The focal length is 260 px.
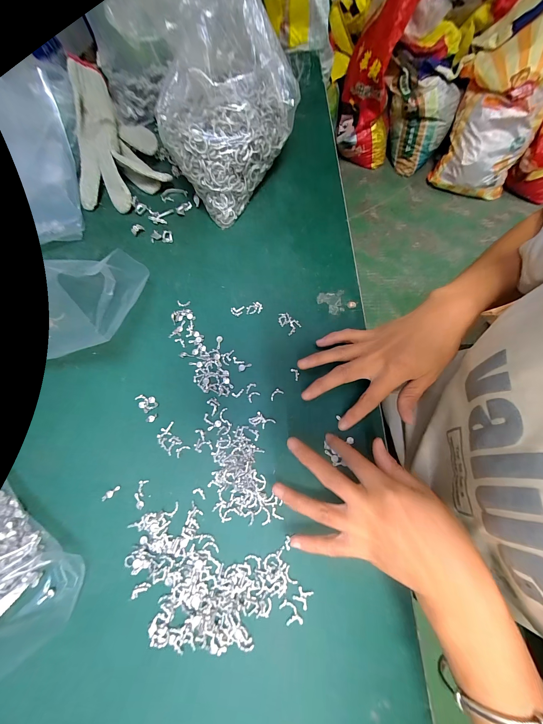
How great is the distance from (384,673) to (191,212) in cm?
52.6

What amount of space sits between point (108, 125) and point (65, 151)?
0.229 feet

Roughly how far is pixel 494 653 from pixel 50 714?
1.124 ft

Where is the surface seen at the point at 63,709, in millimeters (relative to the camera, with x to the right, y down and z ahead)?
(-171, 287, 210)

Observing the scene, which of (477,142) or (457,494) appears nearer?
(457,494)

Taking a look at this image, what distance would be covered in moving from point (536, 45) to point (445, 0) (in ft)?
1.321

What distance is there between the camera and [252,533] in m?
0.243

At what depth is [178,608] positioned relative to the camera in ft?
0.751

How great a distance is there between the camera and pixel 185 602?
0.751ft

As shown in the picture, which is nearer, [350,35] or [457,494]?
[457,494]

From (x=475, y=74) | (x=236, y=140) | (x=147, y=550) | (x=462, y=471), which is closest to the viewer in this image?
(x=462, y=471)

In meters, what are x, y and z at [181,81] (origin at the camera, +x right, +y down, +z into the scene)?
(-0.106, -0.329, 0.299)

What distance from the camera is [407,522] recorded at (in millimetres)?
185

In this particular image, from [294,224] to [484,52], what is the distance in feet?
5.075

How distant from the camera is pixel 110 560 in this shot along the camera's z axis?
240mm

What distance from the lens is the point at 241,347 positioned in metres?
0.295

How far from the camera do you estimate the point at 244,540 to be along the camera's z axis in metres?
0.242

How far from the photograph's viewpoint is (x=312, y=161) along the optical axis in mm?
372

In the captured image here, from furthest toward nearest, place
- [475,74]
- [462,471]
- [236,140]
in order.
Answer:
1. [475,74]
2. [236,140]
3. [462,471]

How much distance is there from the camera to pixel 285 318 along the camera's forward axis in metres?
0.301

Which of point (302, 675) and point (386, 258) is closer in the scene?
point (302, 675)

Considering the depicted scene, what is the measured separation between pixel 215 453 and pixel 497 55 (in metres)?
1.828

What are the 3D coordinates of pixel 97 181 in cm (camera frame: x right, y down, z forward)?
(-23.1, -24.0, 33.9)
